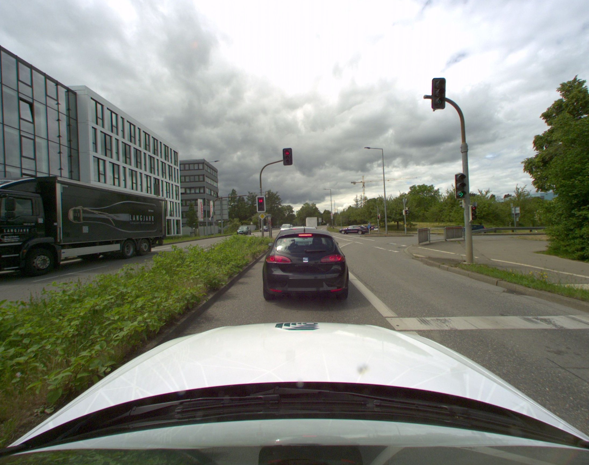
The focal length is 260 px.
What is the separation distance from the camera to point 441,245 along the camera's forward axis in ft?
53.1

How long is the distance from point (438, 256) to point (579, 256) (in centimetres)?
485

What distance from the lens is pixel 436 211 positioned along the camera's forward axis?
49840mm

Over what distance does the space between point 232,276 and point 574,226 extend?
13.2 metres

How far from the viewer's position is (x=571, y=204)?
33.1 ft

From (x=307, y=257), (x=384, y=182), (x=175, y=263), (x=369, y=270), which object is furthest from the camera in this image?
(x=384, y=182)

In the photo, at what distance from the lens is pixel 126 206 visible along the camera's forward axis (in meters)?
13.2

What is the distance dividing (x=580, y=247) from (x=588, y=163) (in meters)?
3.41

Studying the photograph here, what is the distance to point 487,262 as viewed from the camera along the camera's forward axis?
30.3 ft

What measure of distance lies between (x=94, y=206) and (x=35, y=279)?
3.72 m

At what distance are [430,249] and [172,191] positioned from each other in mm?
50070

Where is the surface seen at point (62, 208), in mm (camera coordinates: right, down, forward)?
(-8809, -901, 9869)

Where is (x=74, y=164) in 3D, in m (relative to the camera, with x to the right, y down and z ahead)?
(-25.90, -7.95, 30.38)

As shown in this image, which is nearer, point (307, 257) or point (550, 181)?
point (307, 257)

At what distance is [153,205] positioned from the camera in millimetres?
15422

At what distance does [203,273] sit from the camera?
19.0 ft

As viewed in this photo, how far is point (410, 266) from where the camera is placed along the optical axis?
9.19 m

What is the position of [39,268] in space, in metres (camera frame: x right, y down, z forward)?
(-8.79, 1.20, 8.99)

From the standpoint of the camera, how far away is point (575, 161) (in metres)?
10.1

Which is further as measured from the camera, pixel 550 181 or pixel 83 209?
pixel 550 181

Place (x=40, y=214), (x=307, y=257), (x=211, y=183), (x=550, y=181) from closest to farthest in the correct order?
1. (x=307, y=257)
2. (x=40, y=214)
3. (x=550, y=181)
4. (x=211, y=183)

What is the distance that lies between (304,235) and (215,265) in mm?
2955
